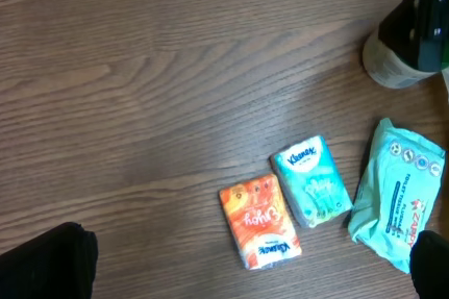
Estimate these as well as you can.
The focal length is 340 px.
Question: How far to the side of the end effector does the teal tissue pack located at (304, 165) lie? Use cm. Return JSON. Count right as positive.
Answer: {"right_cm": 4.7}

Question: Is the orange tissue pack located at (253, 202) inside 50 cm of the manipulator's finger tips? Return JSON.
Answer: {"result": true}

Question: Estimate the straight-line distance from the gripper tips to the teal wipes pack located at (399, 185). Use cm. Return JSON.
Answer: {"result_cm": 26.1}

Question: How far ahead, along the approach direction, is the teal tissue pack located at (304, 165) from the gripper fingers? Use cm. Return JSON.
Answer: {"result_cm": 18.5}

